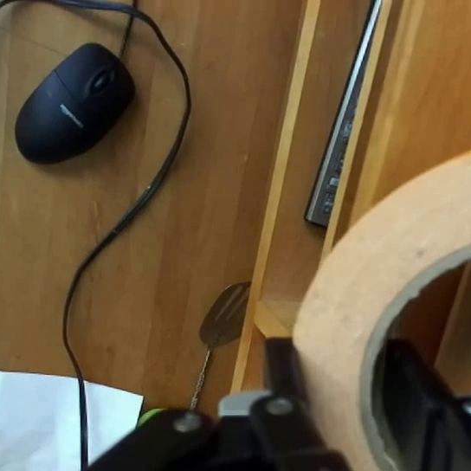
In the real world, how long is the black mouse near (77,102), in millimeters? 107 millimetres
Tell me the distance between the camera and the black mouse near (77,102). Measure in millimeters. 488 millimetres
